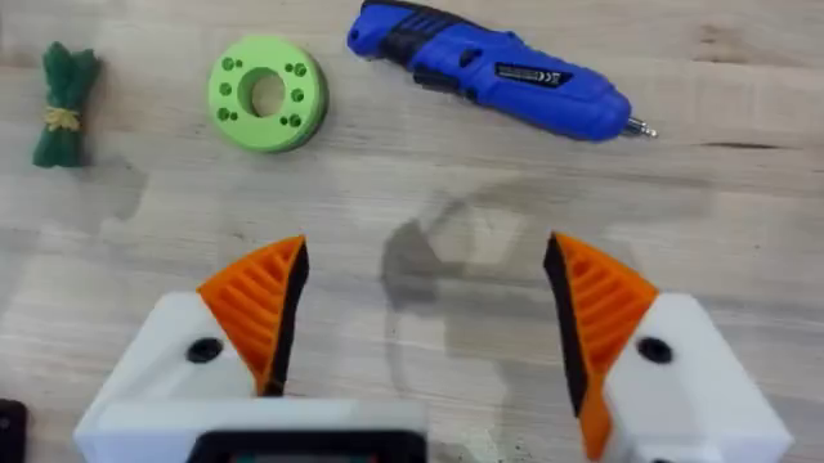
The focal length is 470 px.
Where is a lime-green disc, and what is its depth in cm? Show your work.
Pixel: (262, 55)
Edges: (207, 93), (326, 93)
Size in pixels = 326 - 207 = 119 px
Real size: about 9.1 cm
Distance from the camera = focal length * real size / size in pixels = 470 * 9.1 / 119 = 35.9 cm
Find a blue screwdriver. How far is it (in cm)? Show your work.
Pixel: (468, 59)
Edges: (356, 20), (640, 120)
Size in pixels = sqrt((640 - 356)^2 + (120 - 20)^2) = 301 px
Real size: about 21.9 cm
Distance from the camera = focal length * real size / size in pixels = 470 * 21.9 / 301 = 34.2 cm
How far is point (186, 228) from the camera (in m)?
0.39
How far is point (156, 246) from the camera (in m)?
0.39
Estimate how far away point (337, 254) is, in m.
0.38
